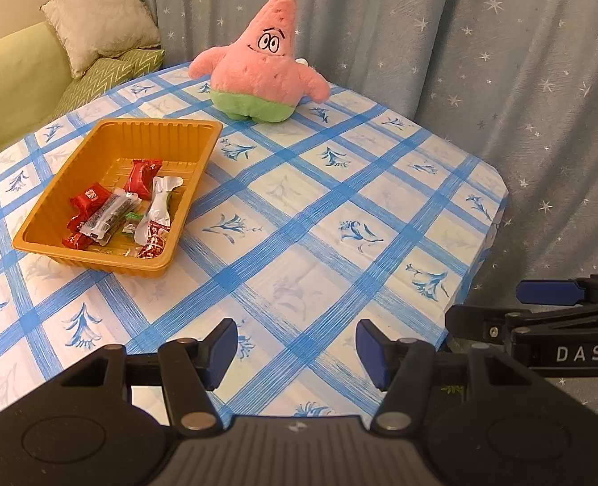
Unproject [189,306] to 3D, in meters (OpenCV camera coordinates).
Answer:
(-0.117, 0.068, 0.340)

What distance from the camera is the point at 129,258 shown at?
0.960 ft

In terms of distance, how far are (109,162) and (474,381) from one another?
0.552m

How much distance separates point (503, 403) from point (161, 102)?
0.718m

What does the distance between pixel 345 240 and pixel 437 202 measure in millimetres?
190

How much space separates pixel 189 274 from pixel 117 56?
119.8cm

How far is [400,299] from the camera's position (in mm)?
373

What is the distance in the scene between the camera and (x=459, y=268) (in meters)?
0.410

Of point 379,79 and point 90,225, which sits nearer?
point 90,225

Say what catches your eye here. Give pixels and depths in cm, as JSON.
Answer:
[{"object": "blue-checked tablecloth", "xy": [306, 239], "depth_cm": 41.7}, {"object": "pink star-shaped plush toy", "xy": [261, 69], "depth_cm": 48.2}, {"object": "ribbed orange plastic tray", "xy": [82, 158], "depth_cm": 39.8}, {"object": "wrapped snacks", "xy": [120, 210], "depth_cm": 38.4}]

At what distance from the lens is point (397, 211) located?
46.8 cm

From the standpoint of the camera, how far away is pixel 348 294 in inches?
14.68

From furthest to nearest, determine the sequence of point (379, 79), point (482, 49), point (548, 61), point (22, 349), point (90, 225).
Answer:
point (379, 79) → point (482, 49) → point (548, 61) → point (90, 225) → point (22, 349)

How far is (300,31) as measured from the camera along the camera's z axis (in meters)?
0.762

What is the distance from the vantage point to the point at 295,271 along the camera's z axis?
385mm

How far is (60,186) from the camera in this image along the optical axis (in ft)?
1.165

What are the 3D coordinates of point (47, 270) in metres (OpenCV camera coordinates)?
(-0.321, 0.035, 0.334)

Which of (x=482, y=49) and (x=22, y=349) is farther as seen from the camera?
(x=482, y=49)
